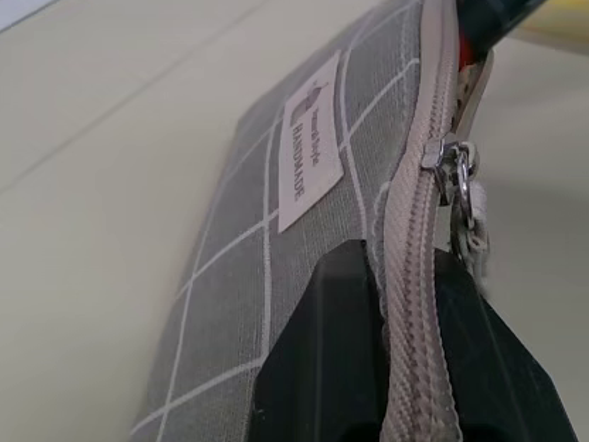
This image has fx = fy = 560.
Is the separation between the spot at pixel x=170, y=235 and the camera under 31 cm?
Yes
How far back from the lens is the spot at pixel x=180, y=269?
Approximately 0.199 m.
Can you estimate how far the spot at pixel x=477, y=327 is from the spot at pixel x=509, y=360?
Roughly 0.005 m.
